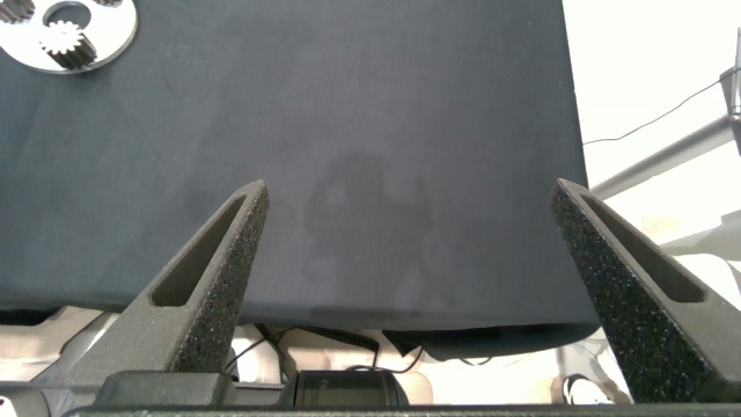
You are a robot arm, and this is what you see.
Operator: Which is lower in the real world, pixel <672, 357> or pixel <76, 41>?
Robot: Pixel <76, 41>
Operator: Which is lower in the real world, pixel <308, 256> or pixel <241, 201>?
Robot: Pixel <308, 256>
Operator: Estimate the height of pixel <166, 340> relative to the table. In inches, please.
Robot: 11.7 inches
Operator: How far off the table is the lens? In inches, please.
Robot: 14.8 inches
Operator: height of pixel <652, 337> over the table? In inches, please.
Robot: 11.8 inches
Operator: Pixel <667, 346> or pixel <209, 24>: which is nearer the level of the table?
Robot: Pixel <209, 24>
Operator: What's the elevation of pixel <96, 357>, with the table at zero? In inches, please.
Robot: 11.8 inches
